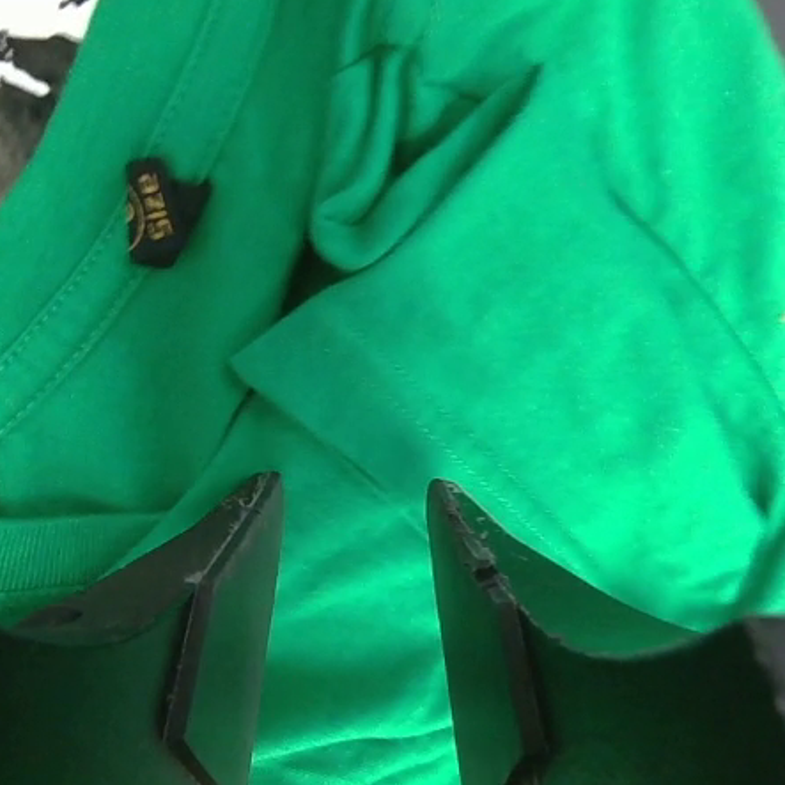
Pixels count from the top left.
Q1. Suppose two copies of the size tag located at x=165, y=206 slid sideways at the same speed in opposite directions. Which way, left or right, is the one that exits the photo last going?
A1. Right

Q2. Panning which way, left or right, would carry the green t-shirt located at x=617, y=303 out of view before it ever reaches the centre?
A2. Left

